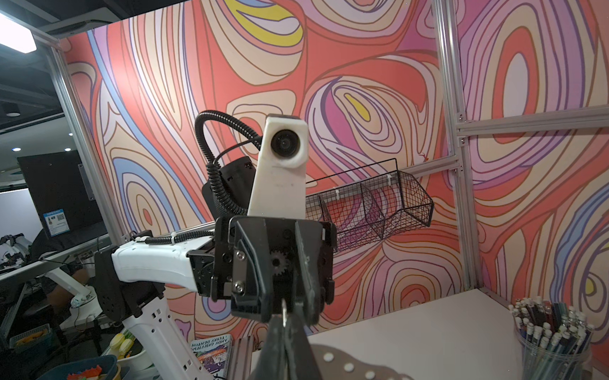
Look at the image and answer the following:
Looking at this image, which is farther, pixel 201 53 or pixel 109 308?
pixel 201 53

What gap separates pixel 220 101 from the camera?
2.135ft

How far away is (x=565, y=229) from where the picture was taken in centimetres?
54.9

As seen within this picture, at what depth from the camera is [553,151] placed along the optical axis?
538 millimetres

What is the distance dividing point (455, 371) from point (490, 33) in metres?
0.718

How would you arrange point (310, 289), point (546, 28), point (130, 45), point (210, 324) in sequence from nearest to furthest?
point (310, 289) → point (546, 28) → point (130, 45) → point (210, 324)

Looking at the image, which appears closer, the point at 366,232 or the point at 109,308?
the point at 109,308

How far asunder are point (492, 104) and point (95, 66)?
3.349ft

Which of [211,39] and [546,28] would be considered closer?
[546,28]

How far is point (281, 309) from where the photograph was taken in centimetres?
16.4

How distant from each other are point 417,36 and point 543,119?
1.186 ft

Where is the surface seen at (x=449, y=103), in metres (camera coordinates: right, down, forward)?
(0.406, -0.229, 0.718)

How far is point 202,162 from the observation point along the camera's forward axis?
666 millimetres

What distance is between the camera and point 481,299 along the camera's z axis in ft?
2.399

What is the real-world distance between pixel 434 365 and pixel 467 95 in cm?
64.0

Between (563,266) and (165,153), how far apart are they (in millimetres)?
989

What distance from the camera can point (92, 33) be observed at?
22.80 inches

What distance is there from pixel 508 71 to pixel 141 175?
0.946 meters

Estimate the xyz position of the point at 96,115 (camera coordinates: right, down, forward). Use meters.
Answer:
(-0.571, -0.191, 0.610)

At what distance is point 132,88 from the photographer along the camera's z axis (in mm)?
613

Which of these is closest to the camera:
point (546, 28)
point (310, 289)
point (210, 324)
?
point (310, 289)

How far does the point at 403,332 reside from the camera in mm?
671

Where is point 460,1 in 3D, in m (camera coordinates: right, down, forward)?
(0.393, -0.446, 0.648)
